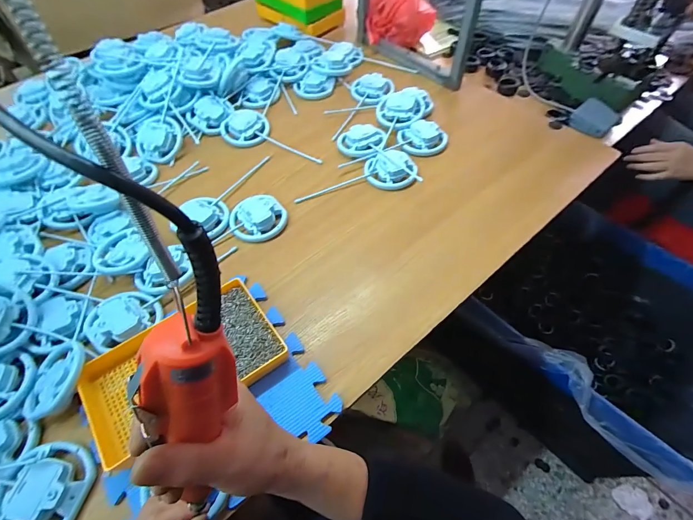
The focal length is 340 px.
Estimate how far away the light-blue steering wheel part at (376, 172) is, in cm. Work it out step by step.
Edge pixels: (301, 197), (421, 180)
Physical span ≈ 23.9 cm
Apparent span = sqrt((421 - 301)^2 + (197 - 180)^2) = 121 px
Distance from the camera = focal length * physical span / apparent span = 340 * 23.9 / 121 = 67.2 cm
